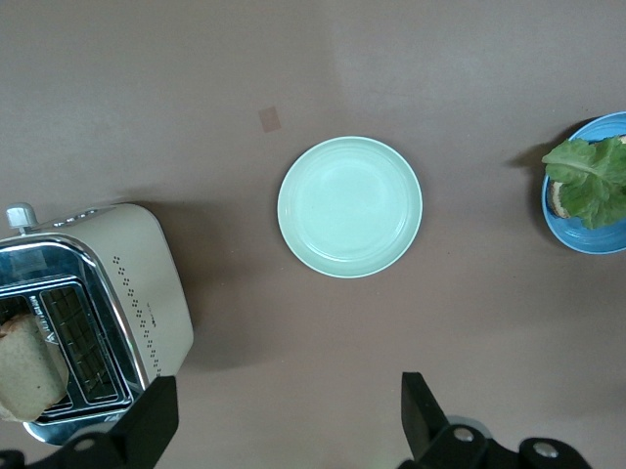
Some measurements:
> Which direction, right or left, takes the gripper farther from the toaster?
Right.
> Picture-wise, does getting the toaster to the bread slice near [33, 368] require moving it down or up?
Down.
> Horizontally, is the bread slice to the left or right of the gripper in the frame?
Left.
